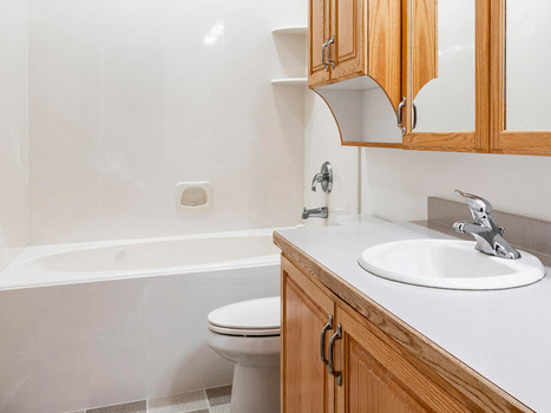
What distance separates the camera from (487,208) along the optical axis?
124 cm

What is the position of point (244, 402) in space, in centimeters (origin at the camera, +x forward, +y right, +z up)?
(215, -9, -72)

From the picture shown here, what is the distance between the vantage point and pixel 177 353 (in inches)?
99.6

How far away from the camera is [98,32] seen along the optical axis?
2943 mm

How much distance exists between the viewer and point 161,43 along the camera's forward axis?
3.02 m

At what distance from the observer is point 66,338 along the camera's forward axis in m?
2.44

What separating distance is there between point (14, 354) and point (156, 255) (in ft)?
2.82

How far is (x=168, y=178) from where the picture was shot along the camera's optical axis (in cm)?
313

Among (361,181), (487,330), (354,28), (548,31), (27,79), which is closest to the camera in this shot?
(487,330)

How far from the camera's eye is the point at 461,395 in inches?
29.5

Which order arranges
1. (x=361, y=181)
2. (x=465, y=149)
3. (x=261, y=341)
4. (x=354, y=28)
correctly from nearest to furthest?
(x=465, y=149)
(x=354, y=28)
(x=261, y=341)
(x=361, y=181)

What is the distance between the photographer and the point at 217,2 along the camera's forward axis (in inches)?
120

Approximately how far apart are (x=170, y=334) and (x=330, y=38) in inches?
58.0

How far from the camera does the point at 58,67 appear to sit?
2.92 m

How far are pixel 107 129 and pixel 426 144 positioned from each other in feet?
6.70

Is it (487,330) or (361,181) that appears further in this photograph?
(361,181)

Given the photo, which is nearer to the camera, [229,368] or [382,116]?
[382,116]

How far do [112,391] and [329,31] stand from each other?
5.76 ft

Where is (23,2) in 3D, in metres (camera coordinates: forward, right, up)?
(2.76, -1.23, 1.03)

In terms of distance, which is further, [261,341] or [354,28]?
[261,341]

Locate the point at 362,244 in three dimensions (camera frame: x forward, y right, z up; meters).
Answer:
(1.52, 0.26, -0.10)

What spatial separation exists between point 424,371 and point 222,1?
2701 mm

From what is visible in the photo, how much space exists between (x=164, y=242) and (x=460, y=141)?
2.12 meters
